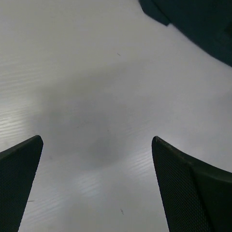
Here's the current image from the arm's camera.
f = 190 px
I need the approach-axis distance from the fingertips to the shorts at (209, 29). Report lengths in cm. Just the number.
25.0
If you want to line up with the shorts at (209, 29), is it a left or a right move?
right
